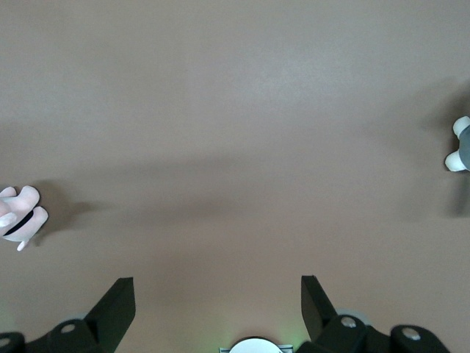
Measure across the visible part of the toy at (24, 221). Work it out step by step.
Physical size ≈ 14.0 cm
Edges: (24, 187), (24, 248)
Size in pixels = 248 − 187 = 61 px
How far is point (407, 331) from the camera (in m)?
0.097
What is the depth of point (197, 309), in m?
0.694
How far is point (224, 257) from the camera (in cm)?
65.9
